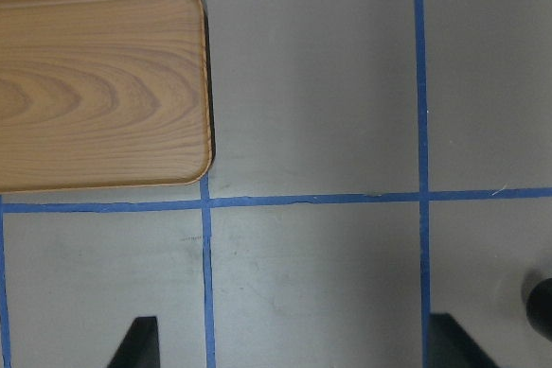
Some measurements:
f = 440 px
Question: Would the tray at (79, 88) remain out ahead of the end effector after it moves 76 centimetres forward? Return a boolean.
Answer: False

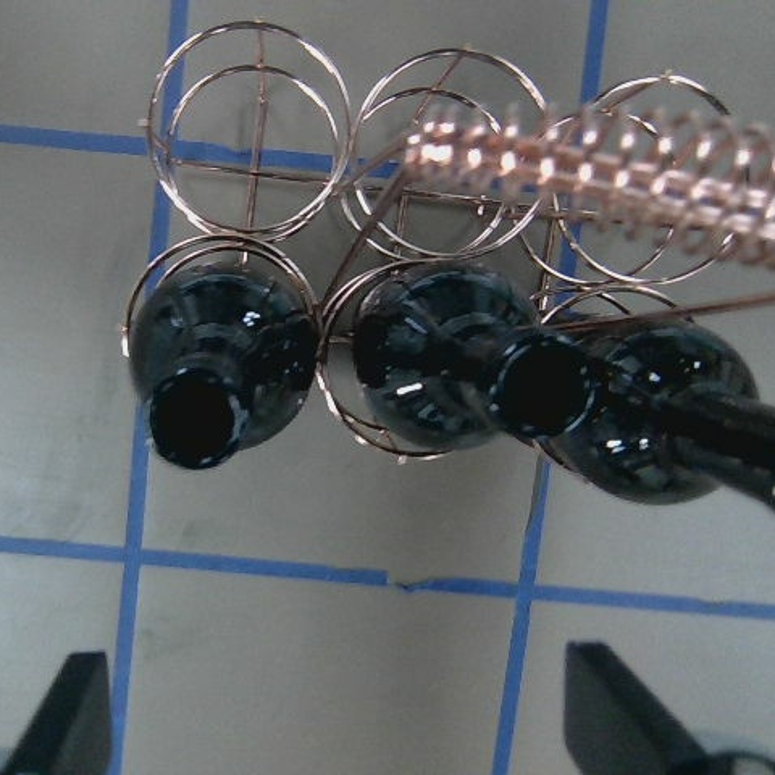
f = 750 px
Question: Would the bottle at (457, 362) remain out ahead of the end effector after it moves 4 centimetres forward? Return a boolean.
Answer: True

